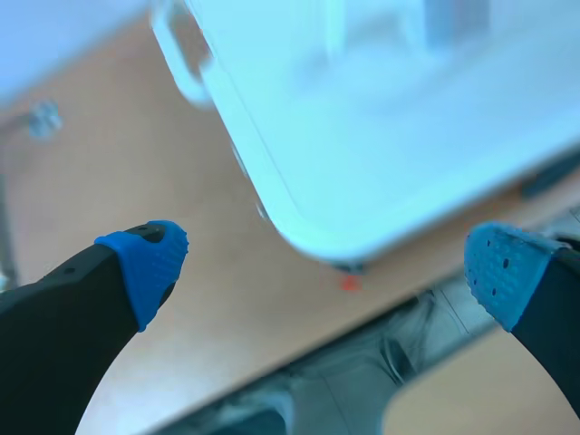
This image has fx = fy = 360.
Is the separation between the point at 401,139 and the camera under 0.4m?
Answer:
Yes.
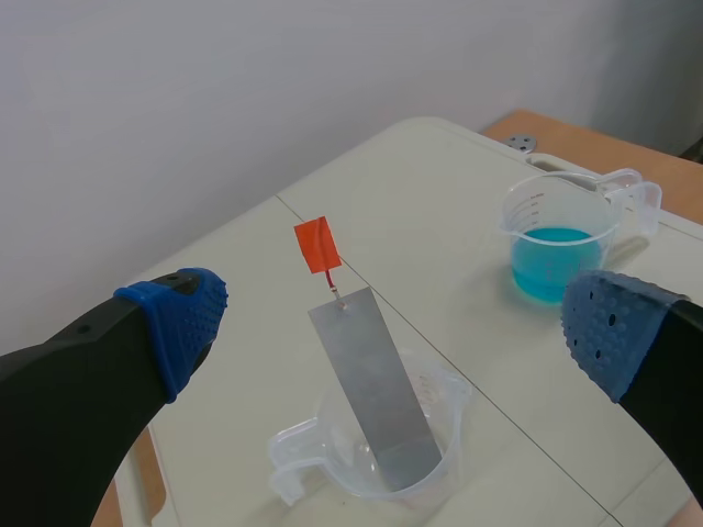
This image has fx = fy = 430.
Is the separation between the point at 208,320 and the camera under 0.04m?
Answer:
No.
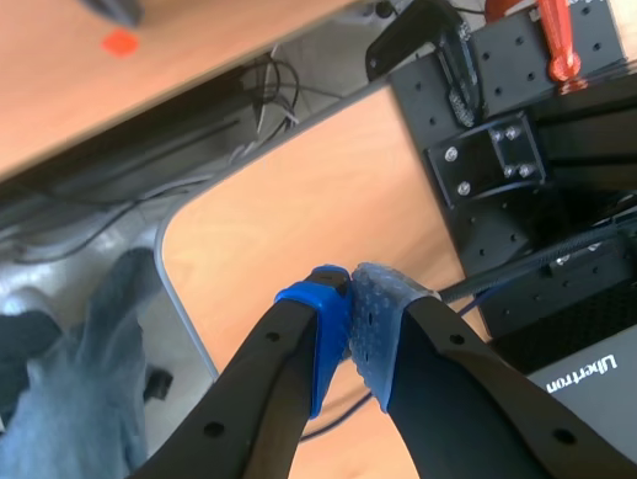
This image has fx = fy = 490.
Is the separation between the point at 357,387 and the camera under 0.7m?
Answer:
Yes.
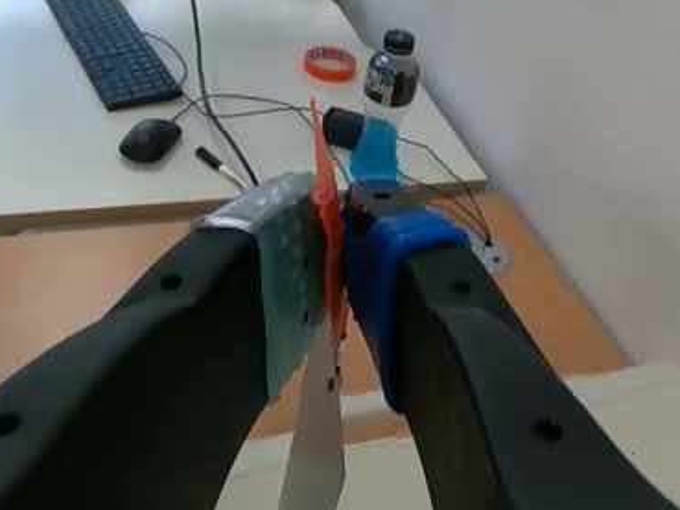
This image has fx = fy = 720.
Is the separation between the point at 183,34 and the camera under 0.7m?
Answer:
No.
